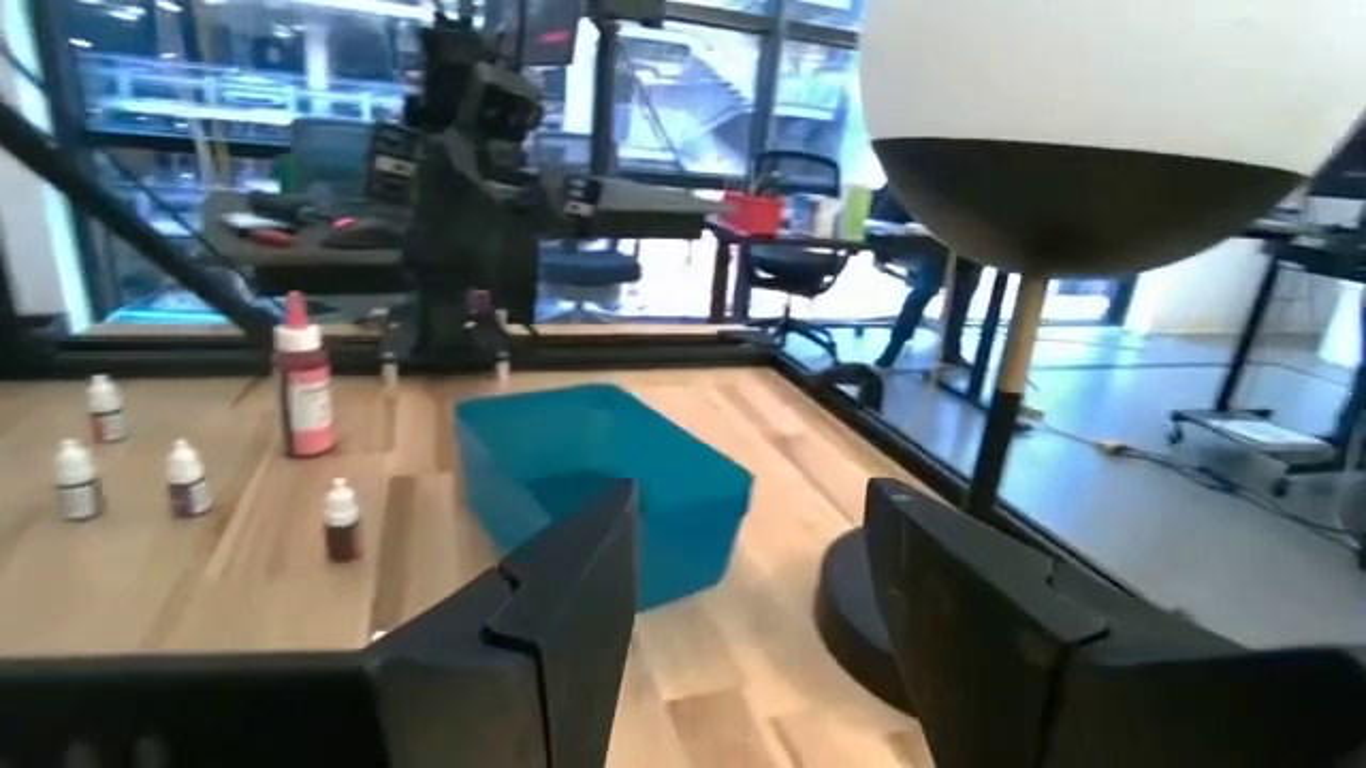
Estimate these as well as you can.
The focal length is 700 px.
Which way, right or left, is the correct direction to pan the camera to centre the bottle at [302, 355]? left
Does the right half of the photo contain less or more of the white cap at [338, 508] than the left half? less
